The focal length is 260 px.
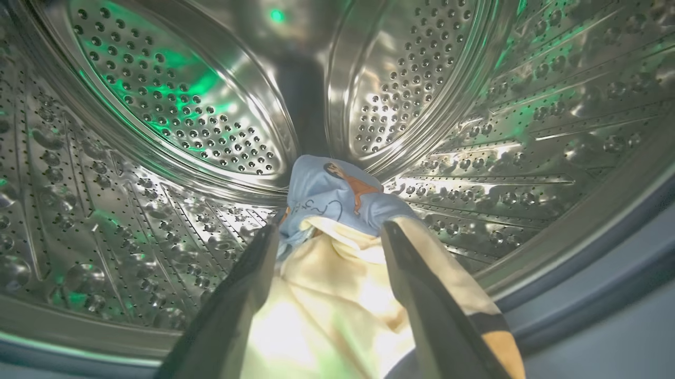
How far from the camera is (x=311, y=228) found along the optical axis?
13.0 cm
